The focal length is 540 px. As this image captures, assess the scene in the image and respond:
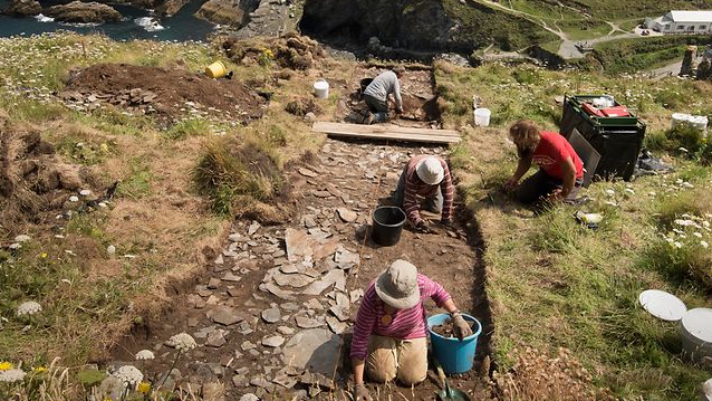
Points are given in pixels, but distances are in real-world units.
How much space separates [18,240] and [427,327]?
4.17 metres

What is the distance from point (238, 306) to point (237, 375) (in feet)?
3.56

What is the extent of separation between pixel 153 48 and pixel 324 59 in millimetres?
5054

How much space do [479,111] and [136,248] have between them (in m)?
7.67

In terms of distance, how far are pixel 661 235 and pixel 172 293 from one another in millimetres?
5869

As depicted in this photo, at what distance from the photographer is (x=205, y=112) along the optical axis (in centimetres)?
1068

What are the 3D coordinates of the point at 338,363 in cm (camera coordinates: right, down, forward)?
(-15, 155, 517)

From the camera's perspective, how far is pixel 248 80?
1353 centimetres

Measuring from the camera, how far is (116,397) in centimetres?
408

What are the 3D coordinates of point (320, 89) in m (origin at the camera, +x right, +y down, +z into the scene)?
(-0.80, -2.63, 12.88)

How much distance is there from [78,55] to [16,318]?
10649 millimetres

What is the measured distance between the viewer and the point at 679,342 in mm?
4769

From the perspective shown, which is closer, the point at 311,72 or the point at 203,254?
the point at 203,254

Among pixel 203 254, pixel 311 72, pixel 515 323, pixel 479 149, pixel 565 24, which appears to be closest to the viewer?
pixel 515 323

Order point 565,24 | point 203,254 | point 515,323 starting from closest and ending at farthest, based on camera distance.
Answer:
1. point 515,323
2. point 203,254
3. point 565,24

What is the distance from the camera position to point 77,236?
20.3 feet

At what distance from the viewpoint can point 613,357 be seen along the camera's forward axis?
186 inches

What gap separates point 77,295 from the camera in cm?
538

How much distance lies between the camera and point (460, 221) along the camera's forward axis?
25.8ft

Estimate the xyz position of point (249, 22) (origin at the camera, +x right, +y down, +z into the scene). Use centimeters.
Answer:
(-1243, -2104, 6460)

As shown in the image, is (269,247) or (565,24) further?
(565,24)

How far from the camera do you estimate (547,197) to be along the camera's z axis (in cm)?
751

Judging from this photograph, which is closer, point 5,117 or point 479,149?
point 5,117
